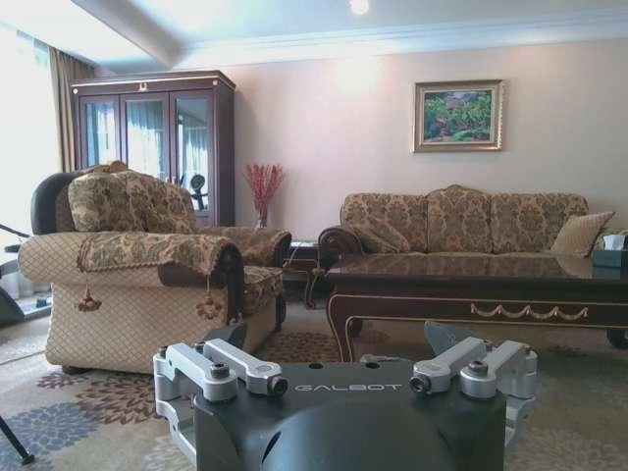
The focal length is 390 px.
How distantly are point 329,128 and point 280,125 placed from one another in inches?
19.30

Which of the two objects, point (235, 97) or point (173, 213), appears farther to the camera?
point (235, 97)

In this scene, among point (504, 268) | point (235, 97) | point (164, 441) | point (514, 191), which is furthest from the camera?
point (235, 97)

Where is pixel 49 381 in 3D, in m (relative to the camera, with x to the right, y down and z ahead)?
(-1.185, 0.627, 1.706)

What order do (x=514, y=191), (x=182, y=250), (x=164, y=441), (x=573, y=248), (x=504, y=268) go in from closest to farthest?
(x=164, y=441) < (x=182, y=250) < (x=504, y=268) < (x=573, y=248) < (x=514, y=191)

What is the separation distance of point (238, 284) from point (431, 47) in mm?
3026

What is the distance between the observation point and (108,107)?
3.692m

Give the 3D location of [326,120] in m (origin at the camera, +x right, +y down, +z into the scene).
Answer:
(0.104, -1.164, 3.729)

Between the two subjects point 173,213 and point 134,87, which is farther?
point 134,87

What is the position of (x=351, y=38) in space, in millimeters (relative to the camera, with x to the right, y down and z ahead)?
(343, -1911, 3634)

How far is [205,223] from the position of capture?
3.580 metres

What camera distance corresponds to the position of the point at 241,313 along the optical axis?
1792mm

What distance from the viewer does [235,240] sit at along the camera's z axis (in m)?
2.428

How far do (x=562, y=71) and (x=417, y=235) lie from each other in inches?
76.09

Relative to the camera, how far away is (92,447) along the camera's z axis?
1.232 meters

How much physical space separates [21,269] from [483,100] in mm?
3594

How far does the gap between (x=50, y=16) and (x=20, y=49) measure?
665mm

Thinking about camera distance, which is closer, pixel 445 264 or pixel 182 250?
pixel 182 250

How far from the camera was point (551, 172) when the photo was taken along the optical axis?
3407 mm

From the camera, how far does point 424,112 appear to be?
3563mm

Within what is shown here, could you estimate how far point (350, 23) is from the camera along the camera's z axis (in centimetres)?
346.7

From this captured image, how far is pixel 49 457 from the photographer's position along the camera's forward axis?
1.186m

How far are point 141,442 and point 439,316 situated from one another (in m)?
1.201
